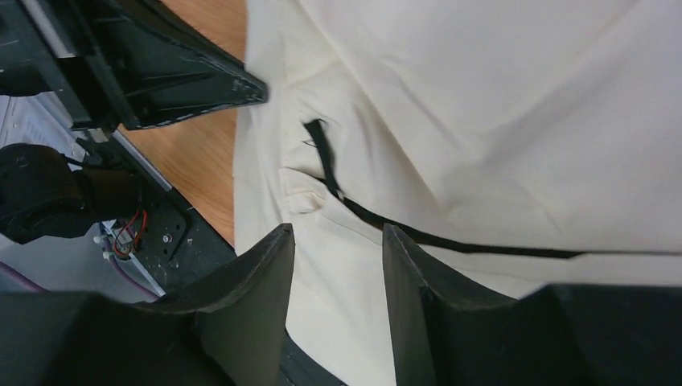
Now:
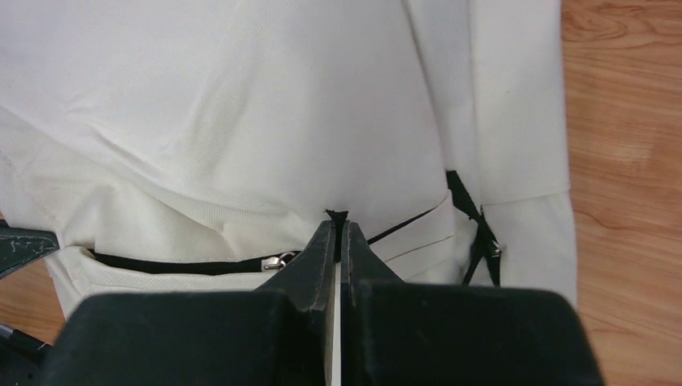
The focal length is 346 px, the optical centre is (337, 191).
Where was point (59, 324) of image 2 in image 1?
[207, 196]
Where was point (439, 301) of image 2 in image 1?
on the gripper
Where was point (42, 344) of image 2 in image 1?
[190, 207]
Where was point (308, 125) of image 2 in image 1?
[555, 147]
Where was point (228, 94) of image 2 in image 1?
[496, 94]
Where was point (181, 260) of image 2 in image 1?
[380, 207]
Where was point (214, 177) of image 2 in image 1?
[446, 156]
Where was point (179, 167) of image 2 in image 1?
[419, 137]
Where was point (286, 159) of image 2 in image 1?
[520, 167]
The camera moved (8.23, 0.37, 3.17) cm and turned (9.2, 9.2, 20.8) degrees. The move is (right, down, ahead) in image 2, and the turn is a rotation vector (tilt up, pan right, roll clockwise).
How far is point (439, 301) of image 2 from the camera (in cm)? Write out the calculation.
In image 1: it moves with the camera, so can't triangulate
Depth by eye ≈ 3.3 cm
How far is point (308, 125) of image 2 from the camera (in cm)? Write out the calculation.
In image 1: (555, 147)
Lens distortion: small
Corrected for the turn = (555, 147) rotated by (-9.2, -9.2, -20.8) degrees = (464, 145)
Shift in x = 464 − 308 = 156 px
Pixels from centre = 464 − 337 = 127 px
Depth = (focal length × move right − pixels from centre × move ahead) ÷ shift = (346 × 8.23 − 127 × 3.17) ÷ 156 = (2847.58 − 402.59) ÷ 156 = 2444.99 ÷ 156 = 15.7 cm
